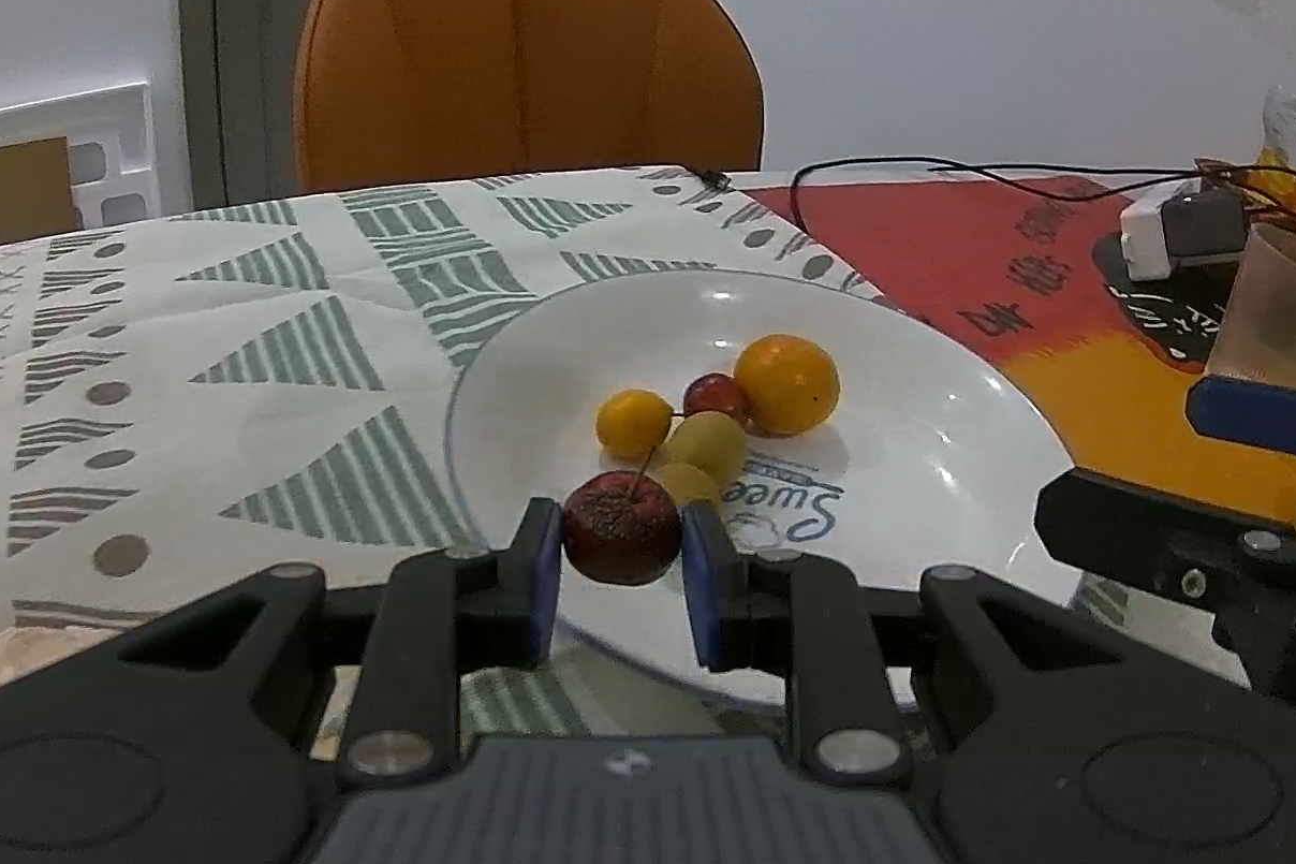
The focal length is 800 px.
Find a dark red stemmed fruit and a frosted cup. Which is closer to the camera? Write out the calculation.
Dark red stemmed fruit: pixel (621, 526), depth ~ 13.4 cm
Frosted cup: pixel (1285, 311), depth ~ 31.2 cm
Depths: 13.4 < 31.2
Closer: dark red stemmed fruit
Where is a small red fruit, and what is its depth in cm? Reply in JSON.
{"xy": [718, 399], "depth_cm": 27.3}
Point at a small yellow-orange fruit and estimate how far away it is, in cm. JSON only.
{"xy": [630, 421], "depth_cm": 26.3}
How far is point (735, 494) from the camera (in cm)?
26.2
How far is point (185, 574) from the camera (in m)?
0.20
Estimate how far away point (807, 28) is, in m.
1.12
